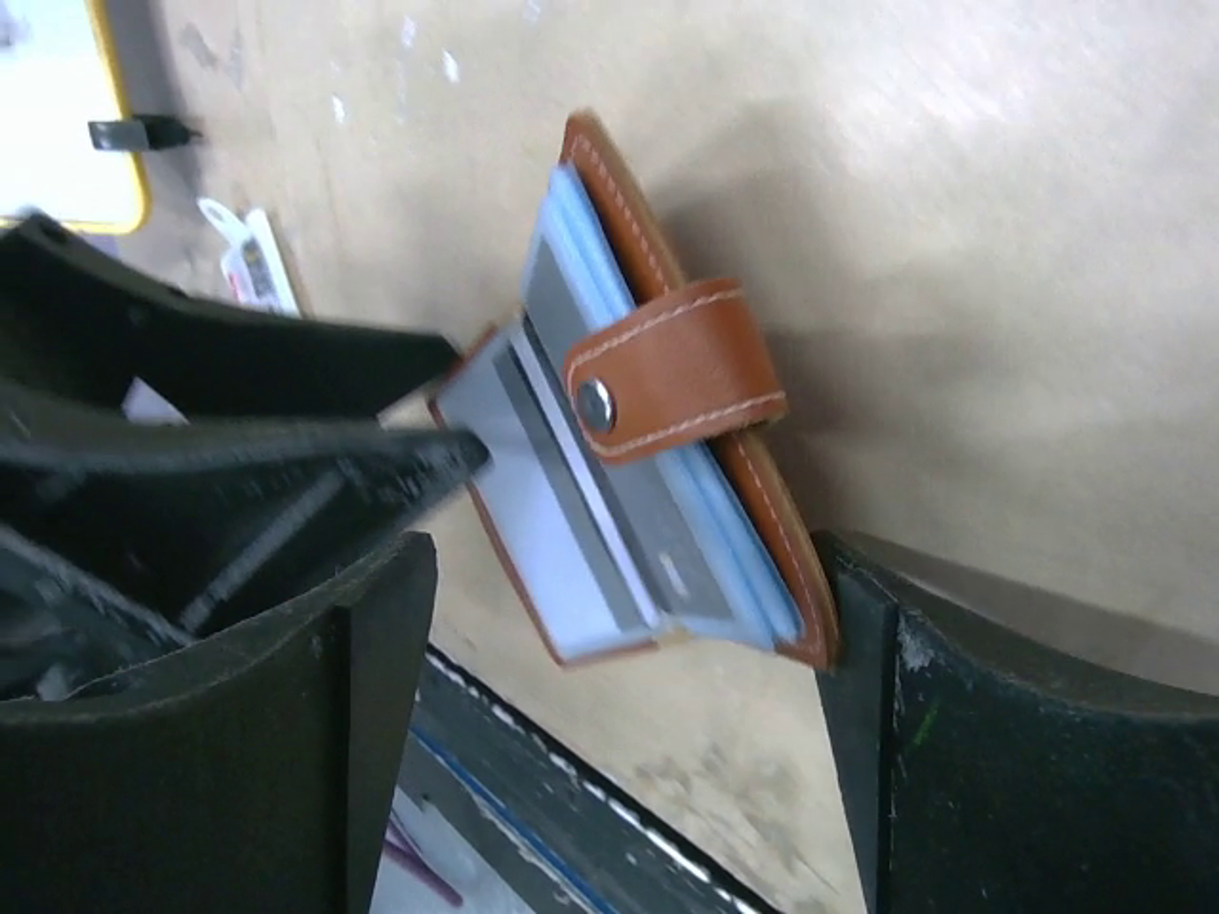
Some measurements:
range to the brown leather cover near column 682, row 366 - 11.3 cm.
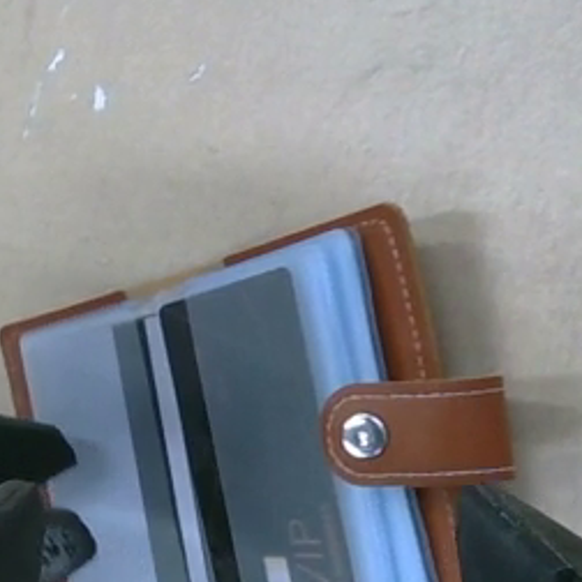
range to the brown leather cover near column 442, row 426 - 18.1 cm.
